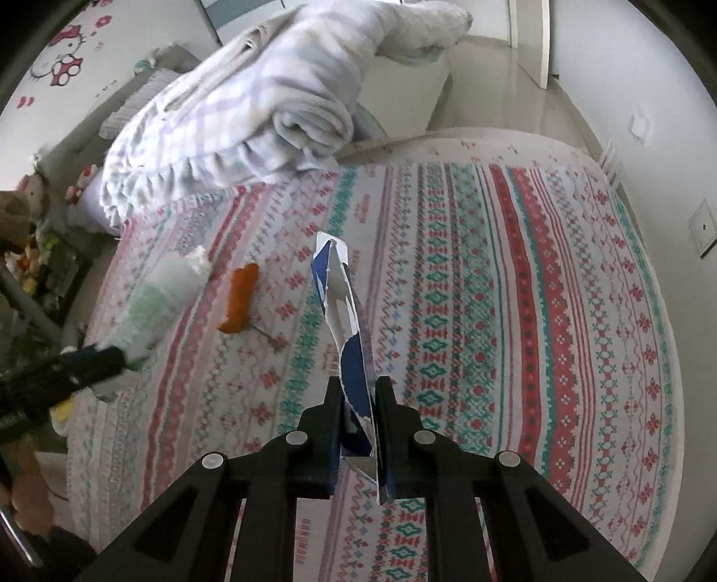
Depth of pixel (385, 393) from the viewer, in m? The camera is 0.099 meters from pixel (385, 393).
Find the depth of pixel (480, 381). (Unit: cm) Roughly 16.2 centimeters.
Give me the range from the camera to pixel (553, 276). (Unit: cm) The camera is 17.8 centimeters from pixel (553, 276).
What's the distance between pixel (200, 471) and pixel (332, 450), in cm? 4.0 centimeters
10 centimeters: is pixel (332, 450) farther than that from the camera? No
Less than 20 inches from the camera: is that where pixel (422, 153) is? Yes
